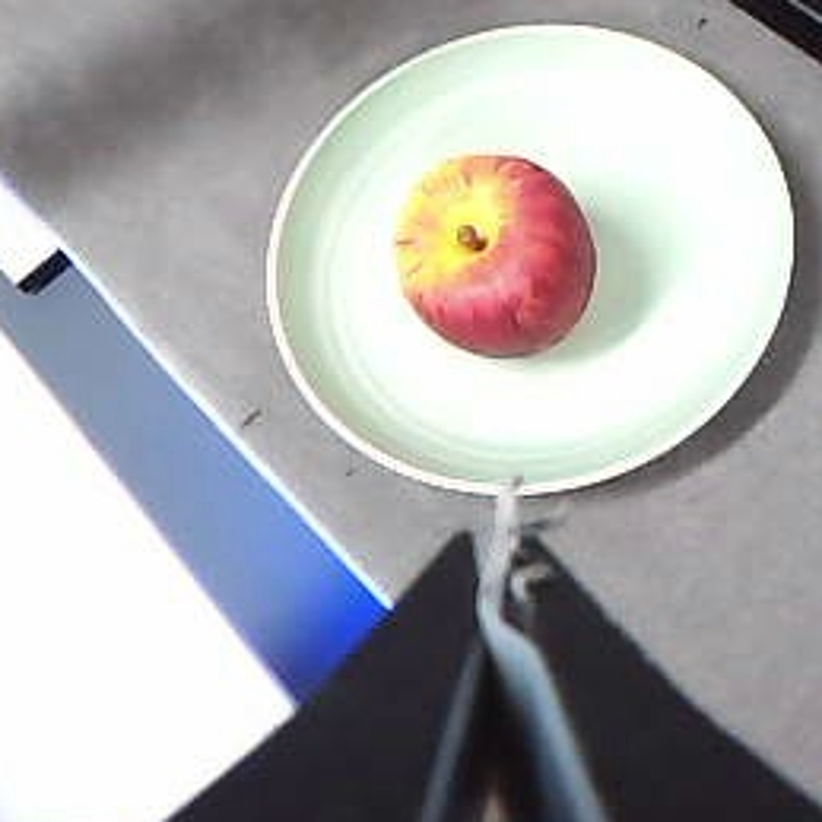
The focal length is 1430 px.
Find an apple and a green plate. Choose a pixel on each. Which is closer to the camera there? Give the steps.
Apple: at (490, 233), depth ≈ 49.2 cm
Green plate: at (658, 153), depth ≈ 56.2 cm
Compare the depths: 49.2 < 56.2
Closer: apple
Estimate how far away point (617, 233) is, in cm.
55.2
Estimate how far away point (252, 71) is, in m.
0.622
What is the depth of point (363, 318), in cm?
54.8
